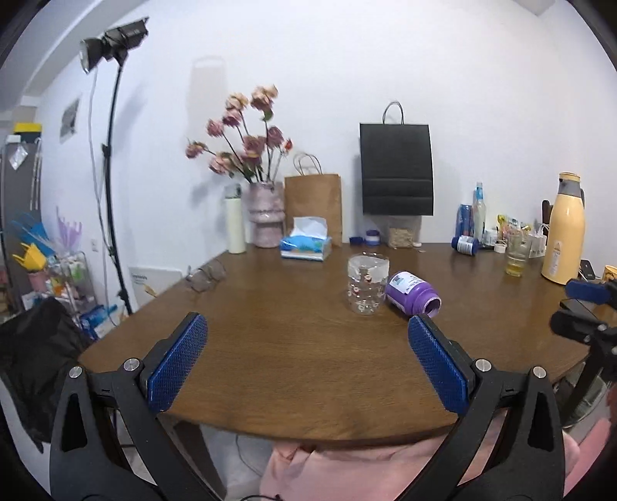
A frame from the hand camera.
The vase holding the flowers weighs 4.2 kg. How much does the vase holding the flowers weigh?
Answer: 4.2 kg
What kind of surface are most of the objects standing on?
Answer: A brown tabletop
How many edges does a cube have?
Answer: A cube has twelve edges.
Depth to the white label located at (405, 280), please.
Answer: 37.7 cm or so.
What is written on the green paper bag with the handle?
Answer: There's no green paper bag; the ones in view are black and brown.
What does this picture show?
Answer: A robot gripper's two blue-padded fingers reach toward a table holding a vase of flowers, paper bags, bottles and a clear glass, against a white wall.
